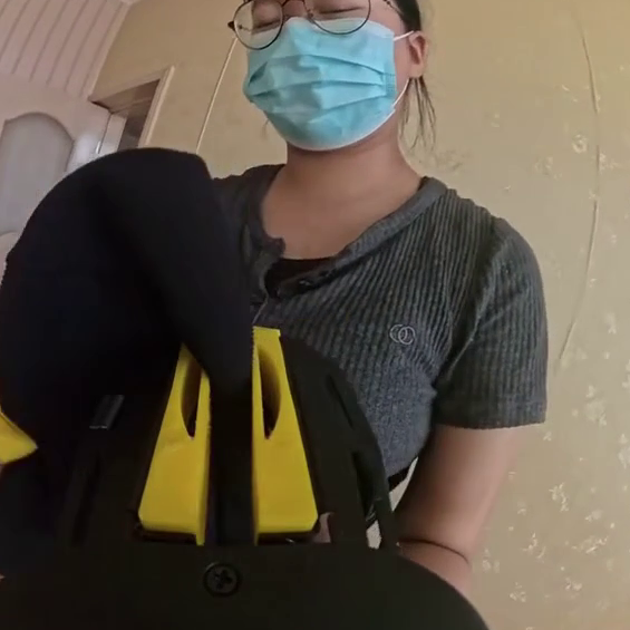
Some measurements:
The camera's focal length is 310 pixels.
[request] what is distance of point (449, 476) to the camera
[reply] 10.6 in.
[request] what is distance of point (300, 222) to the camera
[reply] 12.8 in.
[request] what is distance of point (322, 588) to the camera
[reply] 1.7 in.
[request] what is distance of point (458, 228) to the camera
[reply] 11.3 in.
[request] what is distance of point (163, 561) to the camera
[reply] 1.6 in.
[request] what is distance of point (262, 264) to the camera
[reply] 12.1 in.
